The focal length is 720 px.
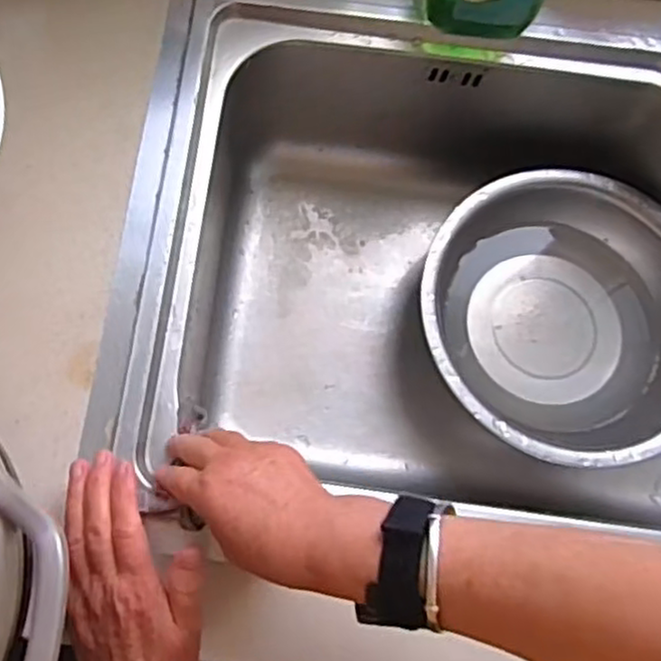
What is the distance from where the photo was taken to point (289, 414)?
2.395 feet

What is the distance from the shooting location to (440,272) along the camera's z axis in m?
0.694

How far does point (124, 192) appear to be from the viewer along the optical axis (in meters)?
0.556

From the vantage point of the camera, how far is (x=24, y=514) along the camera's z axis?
1.322ft

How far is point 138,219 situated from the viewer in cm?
55.0

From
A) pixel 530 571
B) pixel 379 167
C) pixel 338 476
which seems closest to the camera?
pixel 530 571

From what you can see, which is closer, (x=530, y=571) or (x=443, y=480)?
(x=530, y=571)

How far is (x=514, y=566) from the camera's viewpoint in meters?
0.361

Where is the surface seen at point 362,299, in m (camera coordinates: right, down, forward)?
(0.029, -0.037, 0.767)

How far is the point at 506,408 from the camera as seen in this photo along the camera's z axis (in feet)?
2.370

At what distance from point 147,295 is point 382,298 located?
30.4 cm

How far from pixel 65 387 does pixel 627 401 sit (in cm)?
51.9

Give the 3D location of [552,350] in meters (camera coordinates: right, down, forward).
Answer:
(0.214, 0.015, 0.741)

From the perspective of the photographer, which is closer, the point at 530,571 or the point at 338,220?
the point at 530,571

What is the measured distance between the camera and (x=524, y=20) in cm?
58.3

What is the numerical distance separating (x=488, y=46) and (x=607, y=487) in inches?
17.46

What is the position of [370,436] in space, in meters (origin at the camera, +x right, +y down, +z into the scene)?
(0.035, 0.101, 0.737)

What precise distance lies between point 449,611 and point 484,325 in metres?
0.412

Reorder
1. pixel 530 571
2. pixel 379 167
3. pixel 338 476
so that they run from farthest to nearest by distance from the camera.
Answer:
pixel 379 167
pixel 338 476
pixel 530 571

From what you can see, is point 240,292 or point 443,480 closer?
point 240,292

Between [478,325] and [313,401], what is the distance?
184mm

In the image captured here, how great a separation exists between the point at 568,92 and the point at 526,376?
29.2 centimetres

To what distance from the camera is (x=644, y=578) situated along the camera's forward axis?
0.334 m
